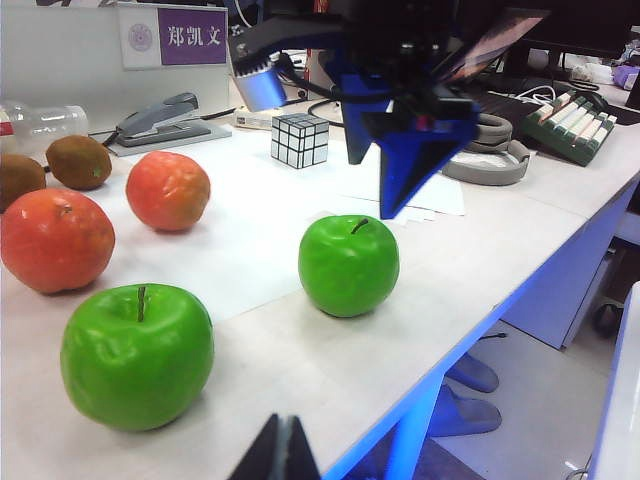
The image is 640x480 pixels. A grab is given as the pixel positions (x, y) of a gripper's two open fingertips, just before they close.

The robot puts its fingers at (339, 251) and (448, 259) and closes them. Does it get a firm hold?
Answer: No

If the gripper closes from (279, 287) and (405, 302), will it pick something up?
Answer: No

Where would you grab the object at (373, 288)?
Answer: [[290, 254], [405, 271]]

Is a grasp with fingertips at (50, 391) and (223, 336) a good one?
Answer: Yes

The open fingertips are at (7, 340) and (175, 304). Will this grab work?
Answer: No

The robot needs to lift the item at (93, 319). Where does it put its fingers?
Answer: [[48, 377], [223, 337]]

